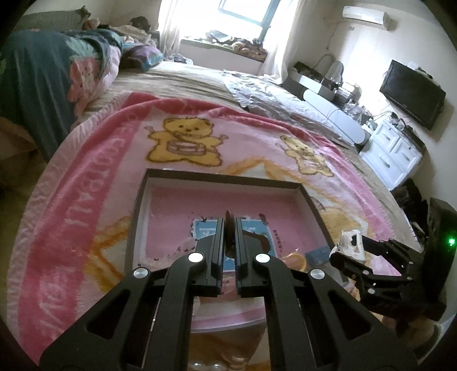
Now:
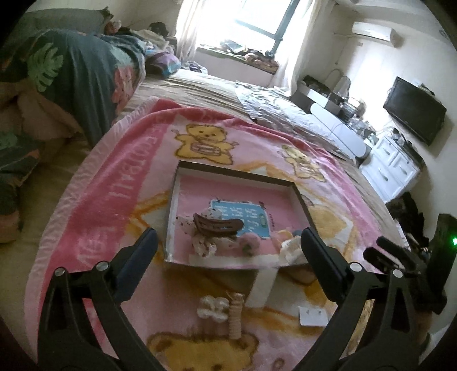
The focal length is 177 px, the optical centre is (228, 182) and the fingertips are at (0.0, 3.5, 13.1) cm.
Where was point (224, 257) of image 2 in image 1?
[215, 303]
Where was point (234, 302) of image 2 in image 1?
[234, 366]
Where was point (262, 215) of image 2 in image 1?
[264, 234]
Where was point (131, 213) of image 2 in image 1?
[90, 248]
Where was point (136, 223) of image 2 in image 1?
[96, 261]
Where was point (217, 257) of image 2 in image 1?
[206, 306]
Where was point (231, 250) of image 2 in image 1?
[224, 293]
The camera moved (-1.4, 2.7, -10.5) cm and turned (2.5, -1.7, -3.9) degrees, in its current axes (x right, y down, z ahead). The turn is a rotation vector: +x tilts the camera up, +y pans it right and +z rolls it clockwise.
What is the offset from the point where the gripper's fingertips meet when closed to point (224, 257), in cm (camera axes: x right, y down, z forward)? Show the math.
In image 1: (215, 303)
Lens distortion: too large to triangulate
Estimated depth ~ 26.9 cm
Right of the camera ~ -0.6 cm
Down from the camera ~ 12.3 cm
From the fingertips = (right, down, depth) - fingertips = (-0.6, 12.3, 26.9) - (0.0, 3.5, 13.1) = (-0.6, 8.8, 13.8) cm
Would the fingertips close on that exact spot? no
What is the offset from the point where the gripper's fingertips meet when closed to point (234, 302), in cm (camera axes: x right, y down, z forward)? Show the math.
In image 1: (234, 366)
Lens distortion: too large to triangulate
Estimated depth ~ 20.0 cm
Right of the camera ~ 0.9 cm
Down from the camera ~ 16.5 cm
From the fingertips = (right, down, depth) - fingertips = (0.9, 16.5, 20.0) - (0.0, 3.5, 13.1) = (0.9, 13.0, 6.9) cm
Would the fingertips close on that exact spot? no
